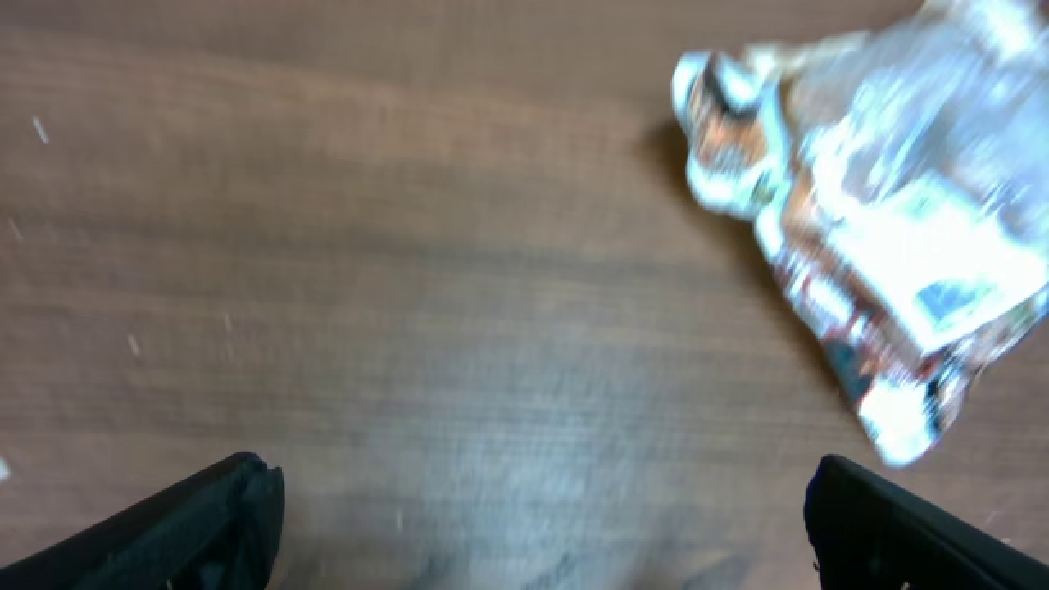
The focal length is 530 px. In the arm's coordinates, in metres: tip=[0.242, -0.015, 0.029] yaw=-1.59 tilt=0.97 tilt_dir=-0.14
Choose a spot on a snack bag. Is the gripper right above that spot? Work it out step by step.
Snack bag: at (869, 133)
Spot straight below the gripper: (490, 515)
Gap right in the image: about 0.125 m
Gap up in the image: about 0.124 m
Image right, in the arm's axes = (cos(yaw), sin(yaw)) = (cos(-1.59), sin(-1.59)) = (-0.019, -1.000)
Image up, in the arm's axes = (-sin(yaw), cos(yaw)) = (1.000, -0.019)
Move = gap right * image right + gap up * image up = 0.125 * (-0.019, -1.000) + 0.124 * (1.000, -0.019) = (0.122, -0.127) m
Goal = tip + move = (0.242, -0.015) + (0.122, -0.127) = (0.364, -0.142) m
Distance to move = sqrt(0.122^2 + (-0.127)^2) = 0.176 m
Lined up (within 0.02 m)? 0.176 >= 0.02, so no
